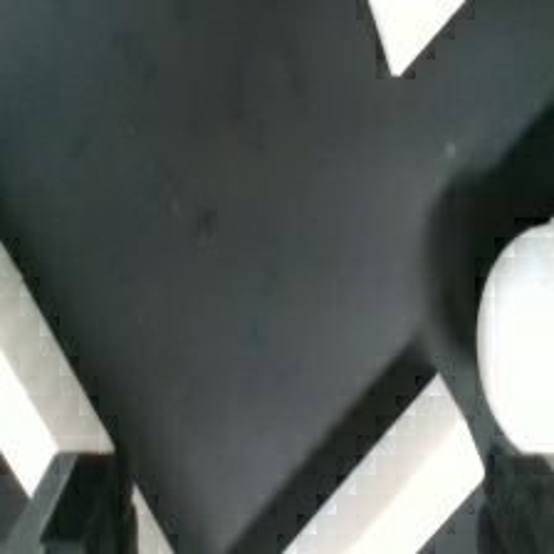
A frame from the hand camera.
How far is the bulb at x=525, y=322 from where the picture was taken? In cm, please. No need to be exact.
16 cm.
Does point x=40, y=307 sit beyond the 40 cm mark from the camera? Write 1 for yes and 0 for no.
0
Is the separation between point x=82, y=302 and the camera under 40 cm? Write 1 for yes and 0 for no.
1
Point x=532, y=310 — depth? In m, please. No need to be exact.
0.16 m.
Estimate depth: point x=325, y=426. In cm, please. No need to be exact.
21 cm.
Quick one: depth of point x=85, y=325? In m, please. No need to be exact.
0.20 m.
